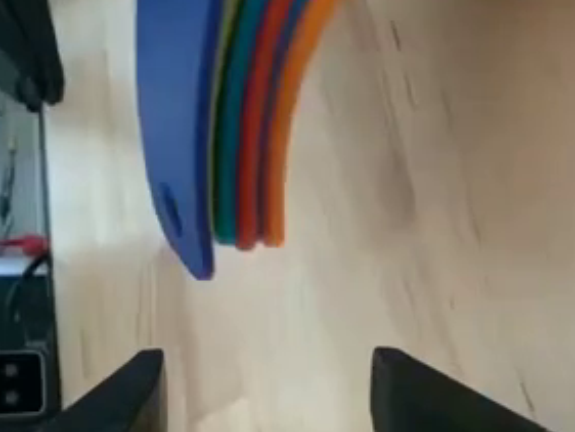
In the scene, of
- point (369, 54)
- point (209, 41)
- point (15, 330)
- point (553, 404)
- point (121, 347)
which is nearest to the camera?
point (209, 41)

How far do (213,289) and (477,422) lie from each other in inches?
6.50

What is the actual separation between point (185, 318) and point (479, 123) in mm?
148

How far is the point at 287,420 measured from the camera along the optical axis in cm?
19.1

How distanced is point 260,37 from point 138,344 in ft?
0.71

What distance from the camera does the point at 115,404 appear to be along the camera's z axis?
0.08m

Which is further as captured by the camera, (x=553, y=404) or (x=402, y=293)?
(x=402, y=293)

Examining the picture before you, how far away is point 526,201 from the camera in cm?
13.2

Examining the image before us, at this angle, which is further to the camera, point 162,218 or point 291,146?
point 291,146

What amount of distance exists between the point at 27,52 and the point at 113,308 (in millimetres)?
191

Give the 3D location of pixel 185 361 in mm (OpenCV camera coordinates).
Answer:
(-40, 56, 251)

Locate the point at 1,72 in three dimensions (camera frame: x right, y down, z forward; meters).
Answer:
(-0.072, -0.036, 0.160)

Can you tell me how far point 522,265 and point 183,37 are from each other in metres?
0.08

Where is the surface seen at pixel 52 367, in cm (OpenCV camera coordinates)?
(-16.0, 10.2, 42.6)

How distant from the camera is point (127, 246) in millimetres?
316

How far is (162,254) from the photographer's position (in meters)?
0.28

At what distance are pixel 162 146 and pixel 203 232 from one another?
18 millimetres

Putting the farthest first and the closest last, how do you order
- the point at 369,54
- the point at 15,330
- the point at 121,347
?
1. the point at 15,330
2. the point at 121,347
3. the point at 369,54

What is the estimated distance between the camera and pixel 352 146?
0.584ft

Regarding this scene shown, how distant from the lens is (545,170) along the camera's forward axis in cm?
13.0

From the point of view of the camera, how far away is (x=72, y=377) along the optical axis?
38.7 centimetres

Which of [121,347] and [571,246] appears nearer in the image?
[571,246]

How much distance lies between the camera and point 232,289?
8.84 inches
